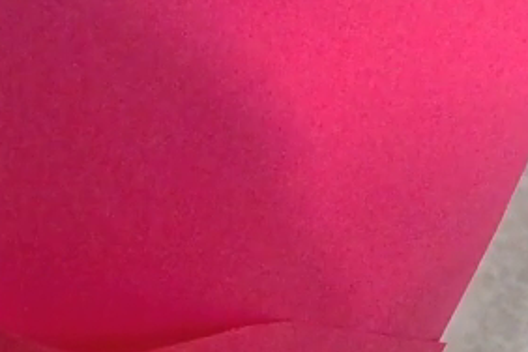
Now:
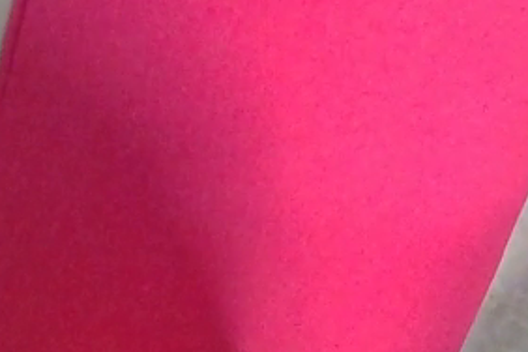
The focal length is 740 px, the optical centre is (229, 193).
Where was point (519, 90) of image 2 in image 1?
[523, 40]
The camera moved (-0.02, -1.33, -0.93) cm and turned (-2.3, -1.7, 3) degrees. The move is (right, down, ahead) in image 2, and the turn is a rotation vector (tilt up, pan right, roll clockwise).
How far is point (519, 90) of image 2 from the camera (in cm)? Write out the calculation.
In image 1: (523, 40)
Lens distortion: small
Without the rotation = (523, 40) rotated by (2.3, 1.7, -3) degrees = (542, -9)
Parallax in y = -9 - 90 = -99 px
Pixels from centre = -9 - 193 = -202 px
Depth = (focal length * move down - pixels from centre * move ahead) / parallax = (740 * (-1.33) - (-202) * (-0.93)) / (-99) = (-984.2 - 187.86) / (-99) = -1172.06 / (-99) = 11.8 cm
